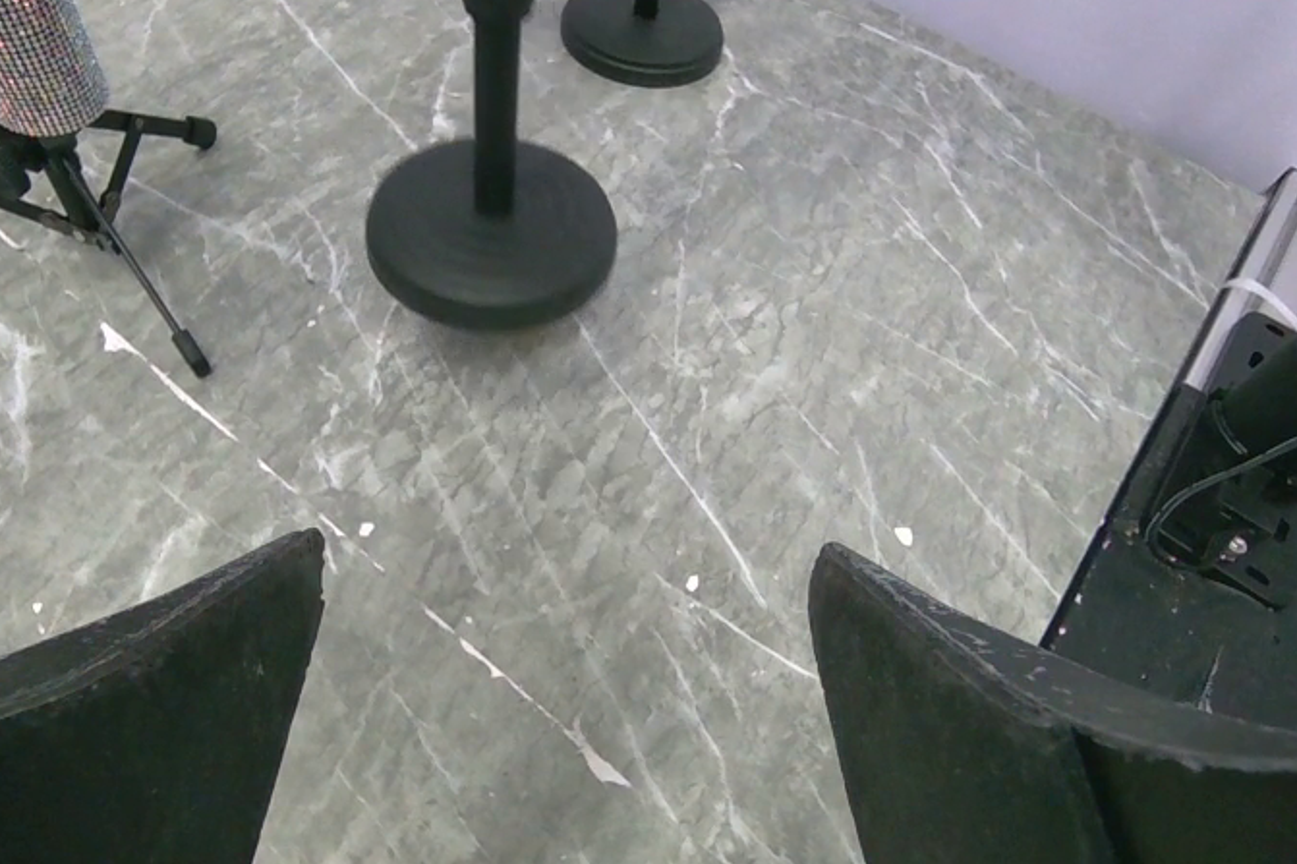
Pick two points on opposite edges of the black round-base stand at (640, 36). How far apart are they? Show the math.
True size ~ 11.3 cm
Edge pixels: (563, 36), (723, 36)
Apparent size = 723 - 563 = 160 px
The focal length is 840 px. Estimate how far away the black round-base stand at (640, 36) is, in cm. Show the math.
Depth = focal length * true size / apparent size = 840 * 11.3 / 160 = 59.3 cm
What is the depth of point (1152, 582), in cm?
38.9
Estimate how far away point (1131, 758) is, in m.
0.060
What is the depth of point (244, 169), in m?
0.473
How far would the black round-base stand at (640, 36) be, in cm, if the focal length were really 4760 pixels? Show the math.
Depth = focal length * true size / apparent size = 4760 * 11.3 / 160 = 336.2 cm
